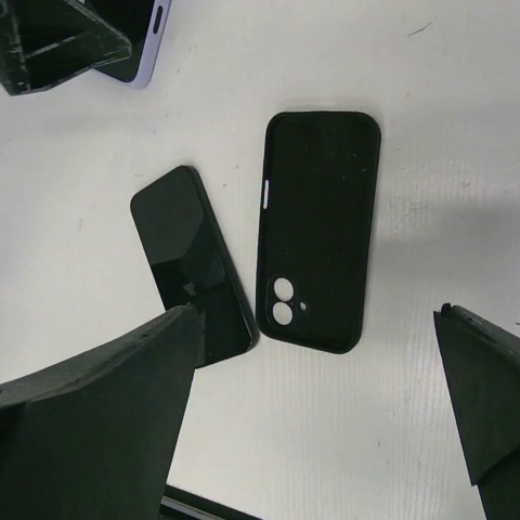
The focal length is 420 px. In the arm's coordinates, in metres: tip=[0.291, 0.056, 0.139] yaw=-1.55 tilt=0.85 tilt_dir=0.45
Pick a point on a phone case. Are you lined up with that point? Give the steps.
Phone case: at (322, 154)
Going straight down, the gripper lands at: (403, 269)
Offset right in the picture ≈ -0.053 m
Offset up in the picture ≈ 0.070 m
Picture right, in the arm's axes = (cos(yaw), sin(yaw)) = (cos(-1.55), sin(-1.55)) = (0.021, -1.000)
Picture up, in the arm's axes = (-sin(yaw), cos(yaw)) = (1.000, 0.021)
Move = offset right * picture right + offset up * picture up = -0.053 * (0.021, -1.000) + 0.070 * (1.000, 0.021) = (0.069, 0.054) m
Goal = tip + move = (0.291, 0.056) + (0.069, 0.054) = (0.360, 0.110) m
Length of the move = sqrt(0.069^2 + 0.054^2) = 0.088 m
Lined up (within 0.02 m)? 0.088 >= 0.02, so no
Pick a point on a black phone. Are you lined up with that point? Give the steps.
Black phone: at (182, 238)
Going straight down, the gripper lands at: (403, 269)
Offset right in the picture ≈ -0.168 m
Offset up in the picture ≈ 0.013 m
Picture right, in the arm's axes = (cos(yaw), sin(yaw)) = (cos(-1.55), sin(-1.55)) = (0.021, -1.000)
Picture up, in the arm's axes = (-sin(yaw), cos(yaw)) = (1.000, 0.021)
Move = offset right * picture right + offset up * picture up = -0.168 * (0.021, -1.000) + 0.013 * (1.000, 0.021) = (0.009, 0.168) m
Goal = tip + move = (0.291, 0.056) + (0.009, 0.168) = (0.300, 0.224) m
Length of the move = sqrt(0.009^2 + 0.168^2) = 0.168 m
Lined up (within 0.02 m)? 0.168 >= 0.02, so no
